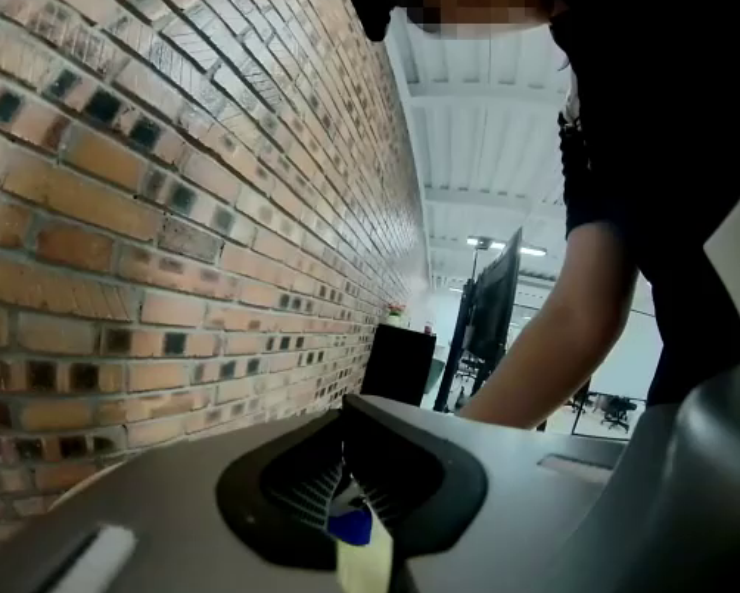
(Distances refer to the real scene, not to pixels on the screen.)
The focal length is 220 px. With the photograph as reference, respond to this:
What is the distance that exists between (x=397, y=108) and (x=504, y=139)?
1.420m

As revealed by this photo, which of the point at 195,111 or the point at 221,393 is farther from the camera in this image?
the point at 221,393

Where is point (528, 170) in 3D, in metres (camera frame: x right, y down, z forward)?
(1.885, -1.437, 2.138)

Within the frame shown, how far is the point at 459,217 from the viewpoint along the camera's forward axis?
3551mm

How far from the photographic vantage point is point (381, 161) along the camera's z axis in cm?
107.7

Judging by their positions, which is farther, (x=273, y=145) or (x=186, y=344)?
(x=273, y=145)

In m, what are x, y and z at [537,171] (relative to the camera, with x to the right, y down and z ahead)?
(1.980, -1.412, 2.098)

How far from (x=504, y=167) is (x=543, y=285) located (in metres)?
4.404

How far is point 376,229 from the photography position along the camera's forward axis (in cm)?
120.6

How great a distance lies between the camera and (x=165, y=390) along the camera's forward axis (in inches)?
11.44

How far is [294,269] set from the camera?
1.966ft

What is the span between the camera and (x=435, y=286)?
17.721 ft

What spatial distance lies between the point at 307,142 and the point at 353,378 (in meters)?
1.263

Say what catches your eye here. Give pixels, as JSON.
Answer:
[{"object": "brick wall", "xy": [134, 213]}]

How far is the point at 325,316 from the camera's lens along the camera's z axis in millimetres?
834

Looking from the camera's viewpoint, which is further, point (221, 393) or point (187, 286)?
point (221, 393)

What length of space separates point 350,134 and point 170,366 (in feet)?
2.954

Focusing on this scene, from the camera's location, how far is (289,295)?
604mm
